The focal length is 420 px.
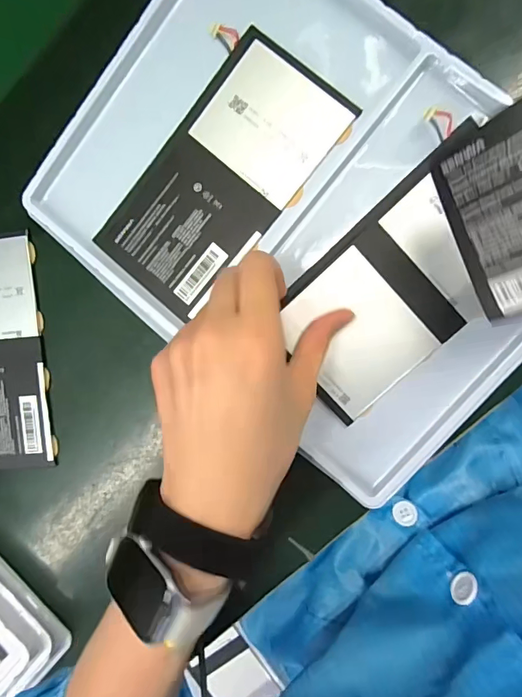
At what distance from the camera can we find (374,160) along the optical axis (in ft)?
0.861

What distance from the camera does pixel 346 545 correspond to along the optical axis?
1.172ft

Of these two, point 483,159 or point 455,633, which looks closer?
point 483,159

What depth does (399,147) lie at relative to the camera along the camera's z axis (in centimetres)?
26.0

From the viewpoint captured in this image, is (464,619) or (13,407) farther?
(13,407)

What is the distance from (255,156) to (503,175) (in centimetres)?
15.6

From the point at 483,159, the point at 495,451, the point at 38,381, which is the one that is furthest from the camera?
the point at 495,451

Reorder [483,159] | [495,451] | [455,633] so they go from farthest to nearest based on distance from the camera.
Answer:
[495,451], [455,633], [483,159]

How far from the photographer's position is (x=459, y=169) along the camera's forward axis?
177 mm

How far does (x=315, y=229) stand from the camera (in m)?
0.272

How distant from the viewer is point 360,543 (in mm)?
357

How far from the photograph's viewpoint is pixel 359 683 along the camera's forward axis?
262 mm

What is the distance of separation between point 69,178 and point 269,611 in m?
0.430

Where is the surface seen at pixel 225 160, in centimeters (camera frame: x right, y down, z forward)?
(-2.3, -12.2, 27.5)

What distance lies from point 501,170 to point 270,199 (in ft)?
0.462

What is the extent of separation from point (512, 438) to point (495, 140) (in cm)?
25.9

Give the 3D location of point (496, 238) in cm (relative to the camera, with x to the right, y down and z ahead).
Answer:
(9.8, -4.6, 17.6)

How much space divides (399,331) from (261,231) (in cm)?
10.9

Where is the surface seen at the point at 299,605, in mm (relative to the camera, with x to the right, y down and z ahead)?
(35, 237, 389)

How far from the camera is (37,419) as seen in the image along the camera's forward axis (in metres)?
0.314

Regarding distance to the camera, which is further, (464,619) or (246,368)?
(464,619)

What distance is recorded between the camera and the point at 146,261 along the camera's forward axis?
28.8 centimetres

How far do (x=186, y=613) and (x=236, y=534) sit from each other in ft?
0.134
